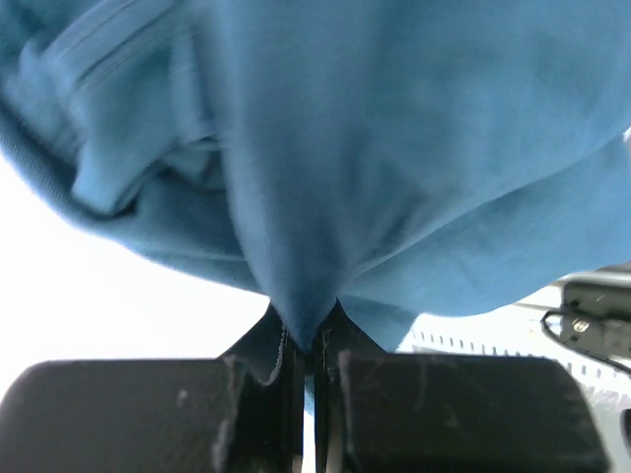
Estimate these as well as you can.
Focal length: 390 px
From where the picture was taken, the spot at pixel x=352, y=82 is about 14.2 cm away.
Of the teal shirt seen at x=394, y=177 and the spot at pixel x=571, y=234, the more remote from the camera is the spot at pixel x=571, y=234.
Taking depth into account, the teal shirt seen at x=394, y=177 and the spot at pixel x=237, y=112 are 6.8 cm apart.
